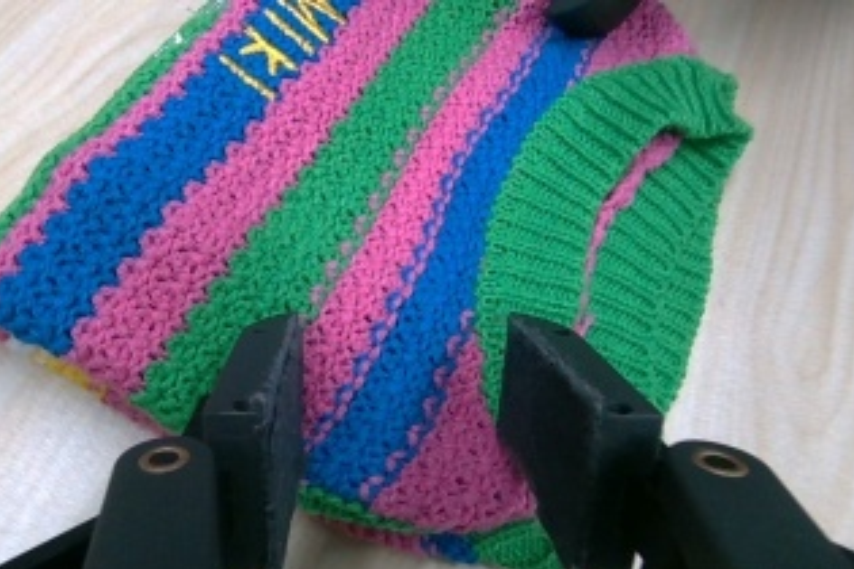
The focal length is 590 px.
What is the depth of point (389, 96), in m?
0.123
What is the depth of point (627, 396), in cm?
7.1
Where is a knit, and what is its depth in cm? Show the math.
Location: (405, 169)
Endpoints: (139, 69), (683, 368)
Span in the image = sqrt((683 - 139)^2 + (368 - 69)^2) = 621 px
Physical span ≈ 11.9 cm
Distance from the camera = focal length * physical span / span in the image = 590 * 11.9 / 621 = 11.3 cm
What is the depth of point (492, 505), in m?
0.098
